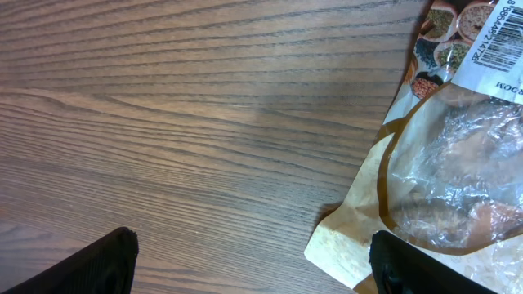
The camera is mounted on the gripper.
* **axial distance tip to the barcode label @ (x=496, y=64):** 49 mm
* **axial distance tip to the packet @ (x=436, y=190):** 56 mm
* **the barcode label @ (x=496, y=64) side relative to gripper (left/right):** right
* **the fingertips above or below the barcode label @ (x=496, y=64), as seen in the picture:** below
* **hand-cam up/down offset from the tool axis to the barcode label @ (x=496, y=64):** up 56 mm
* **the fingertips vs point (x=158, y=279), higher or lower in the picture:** higher
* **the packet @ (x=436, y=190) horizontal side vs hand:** right
